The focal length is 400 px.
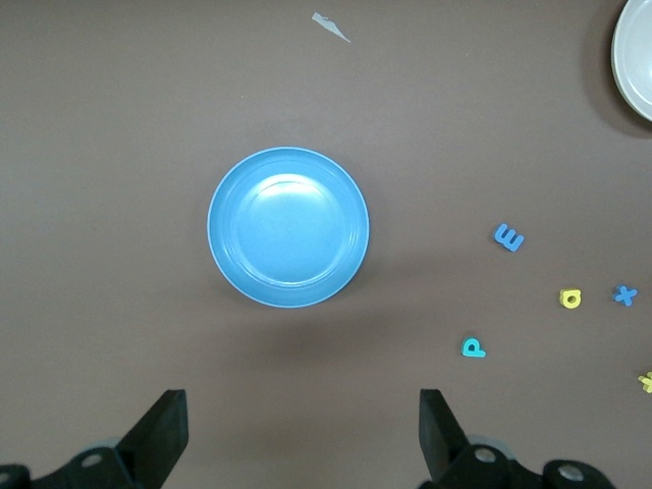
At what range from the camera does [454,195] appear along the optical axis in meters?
0.506

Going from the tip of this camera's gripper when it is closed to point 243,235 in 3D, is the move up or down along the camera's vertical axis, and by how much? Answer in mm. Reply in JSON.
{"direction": "up", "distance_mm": 79}

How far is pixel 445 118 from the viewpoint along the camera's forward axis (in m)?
0.492

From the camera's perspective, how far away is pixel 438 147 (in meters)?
0.497

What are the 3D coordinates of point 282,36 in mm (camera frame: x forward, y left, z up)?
(474, 56, 257)

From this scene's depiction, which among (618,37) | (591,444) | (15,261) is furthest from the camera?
(591,444)

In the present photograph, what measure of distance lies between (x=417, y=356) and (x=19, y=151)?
0.569 meters

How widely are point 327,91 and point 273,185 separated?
5.27 inches

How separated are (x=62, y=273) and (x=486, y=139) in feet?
1.867

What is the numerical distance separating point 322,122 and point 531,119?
264 millimetres

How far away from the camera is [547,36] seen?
0.482 metres

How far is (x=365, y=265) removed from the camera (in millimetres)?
515

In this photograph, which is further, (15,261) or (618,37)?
(15,261)

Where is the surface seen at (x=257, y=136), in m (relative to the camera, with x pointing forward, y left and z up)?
(0.489, 0.089, 0.140)

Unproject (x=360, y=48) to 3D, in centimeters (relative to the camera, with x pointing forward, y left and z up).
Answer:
(47.8, -3.8, 24.4)

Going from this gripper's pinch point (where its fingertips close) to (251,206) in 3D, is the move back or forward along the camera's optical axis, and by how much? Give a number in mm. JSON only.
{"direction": "forward", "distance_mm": 328}

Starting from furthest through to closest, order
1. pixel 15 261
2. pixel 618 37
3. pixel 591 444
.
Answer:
pixel 591 444 > pixel 15 261 > pixel 618 37

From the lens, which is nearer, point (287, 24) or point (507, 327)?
point (287, 24)

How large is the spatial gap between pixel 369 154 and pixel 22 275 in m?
0.471

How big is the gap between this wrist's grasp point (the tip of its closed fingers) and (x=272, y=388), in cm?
39.7

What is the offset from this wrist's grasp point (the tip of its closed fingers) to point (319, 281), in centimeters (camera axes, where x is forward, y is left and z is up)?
(34.0, 0.2, 2.1)

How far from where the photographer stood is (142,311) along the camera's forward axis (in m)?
0.515

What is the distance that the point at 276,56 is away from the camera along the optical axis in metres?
0.477

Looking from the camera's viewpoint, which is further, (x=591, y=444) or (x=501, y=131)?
(x=591, y=444)

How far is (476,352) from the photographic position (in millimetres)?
527

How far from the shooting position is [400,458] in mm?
554

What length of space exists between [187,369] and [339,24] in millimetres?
480
